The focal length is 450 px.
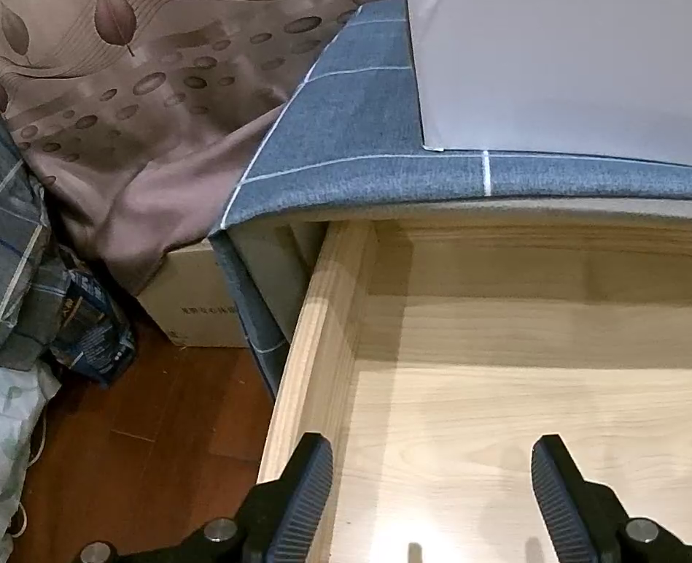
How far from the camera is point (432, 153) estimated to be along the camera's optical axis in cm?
20.4

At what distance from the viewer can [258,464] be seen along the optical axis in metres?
0.594

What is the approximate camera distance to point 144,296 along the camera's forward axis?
0.657m

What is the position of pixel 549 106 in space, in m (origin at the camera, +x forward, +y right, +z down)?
(0.175, 0.087, -0.081)

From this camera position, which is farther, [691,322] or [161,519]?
[161,519]

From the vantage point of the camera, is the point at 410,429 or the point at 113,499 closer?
the point at 410,429

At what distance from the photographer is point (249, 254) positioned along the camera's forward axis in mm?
241

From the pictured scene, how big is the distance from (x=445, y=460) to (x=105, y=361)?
27.87 inches

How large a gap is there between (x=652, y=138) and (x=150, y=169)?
65.2 centimetres

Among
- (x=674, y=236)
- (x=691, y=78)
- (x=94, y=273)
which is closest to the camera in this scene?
(x=691, y=78)

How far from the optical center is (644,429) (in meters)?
0.221

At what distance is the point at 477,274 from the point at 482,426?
0.396 feet

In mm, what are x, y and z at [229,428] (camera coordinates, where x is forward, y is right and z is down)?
(642, -184, 216)

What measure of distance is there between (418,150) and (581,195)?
8.1 cm

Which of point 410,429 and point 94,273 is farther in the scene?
point 94,273

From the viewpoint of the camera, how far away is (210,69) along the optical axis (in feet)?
1.706

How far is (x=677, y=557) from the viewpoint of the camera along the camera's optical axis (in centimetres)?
5.1

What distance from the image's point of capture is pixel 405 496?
0.236 meters

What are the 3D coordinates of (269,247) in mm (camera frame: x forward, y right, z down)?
(245, -43, -19)

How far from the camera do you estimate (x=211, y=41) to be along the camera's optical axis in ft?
1.575

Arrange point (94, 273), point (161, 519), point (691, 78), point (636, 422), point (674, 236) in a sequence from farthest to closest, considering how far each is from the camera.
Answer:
point (94, 273), point (161, 519), point (674, 236), point (636, 422), point (691, 78)

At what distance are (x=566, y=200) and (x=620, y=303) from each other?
160 mm

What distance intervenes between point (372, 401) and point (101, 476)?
0.623 metres
